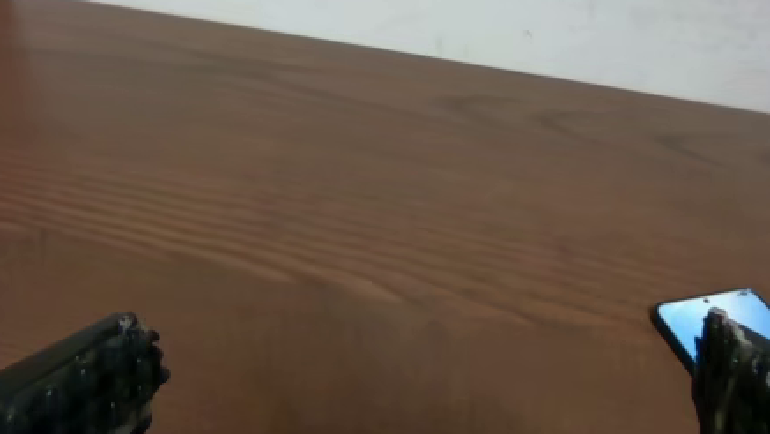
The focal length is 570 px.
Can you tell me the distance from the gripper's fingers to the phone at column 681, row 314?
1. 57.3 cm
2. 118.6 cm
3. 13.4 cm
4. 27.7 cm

4

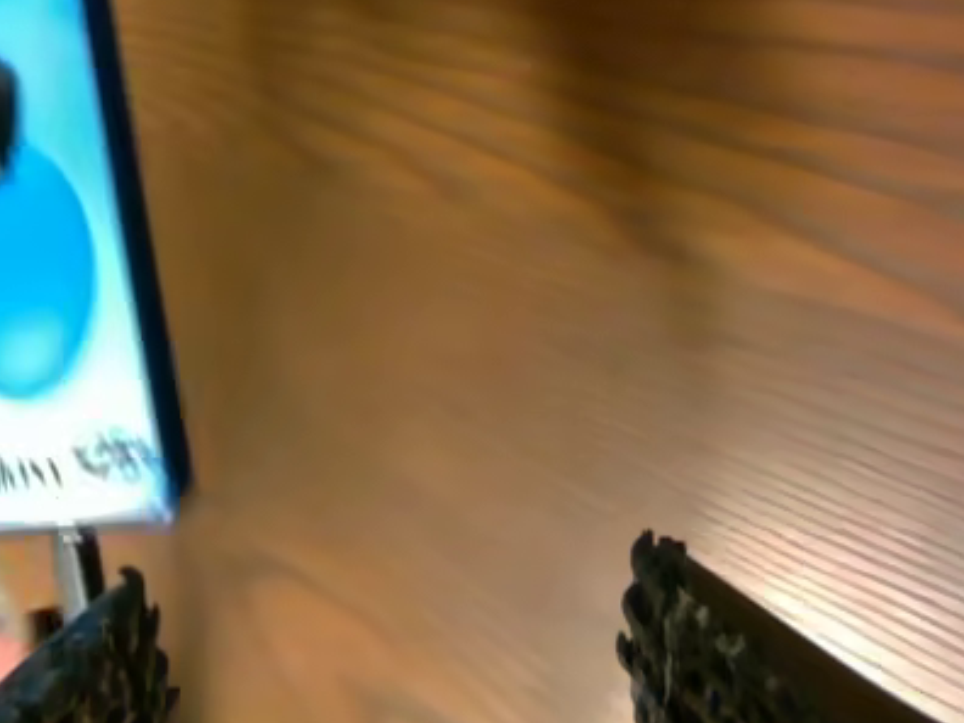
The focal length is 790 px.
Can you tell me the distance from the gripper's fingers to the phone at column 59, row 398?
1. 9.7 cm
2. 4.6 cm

1

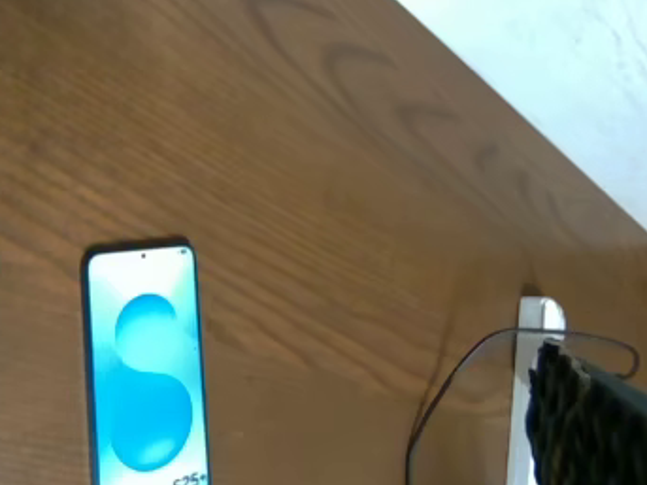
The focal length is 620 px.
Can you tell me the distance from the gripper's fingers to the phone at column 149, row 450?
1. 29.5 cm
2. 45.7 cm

1

